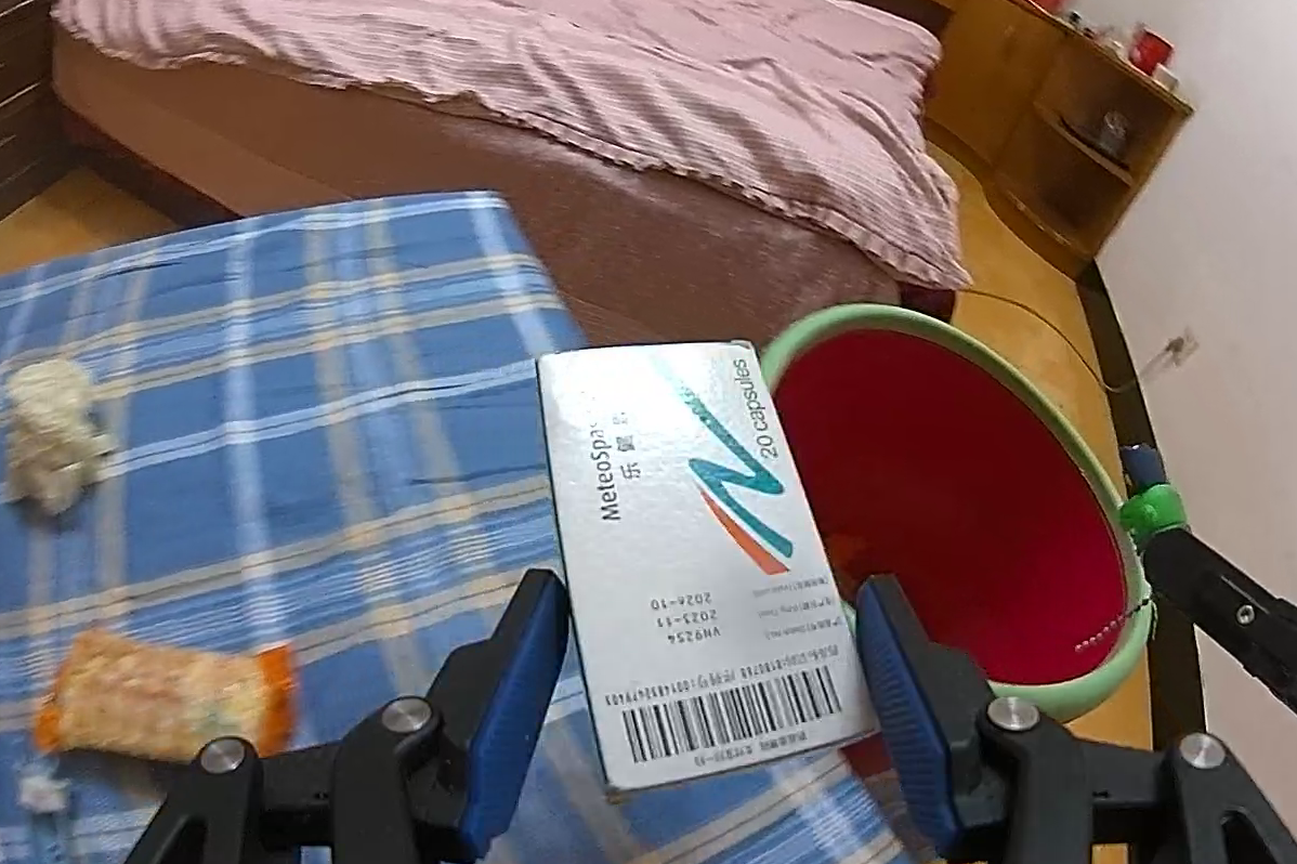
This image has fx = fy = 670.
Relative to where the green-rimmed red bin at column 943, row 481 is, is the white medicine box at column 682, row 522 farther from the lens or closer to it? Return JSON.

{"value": "closer"}

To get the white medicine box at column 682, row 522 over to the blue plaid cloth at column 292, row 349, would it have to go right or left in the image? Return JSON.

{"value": "left"}

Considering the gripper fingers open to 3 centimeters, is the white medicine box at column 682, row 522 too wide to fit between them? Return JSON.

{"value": true}

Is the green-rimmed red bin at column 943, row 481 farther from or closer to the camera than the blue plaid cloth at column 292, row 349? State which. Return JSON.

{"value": "farther"}

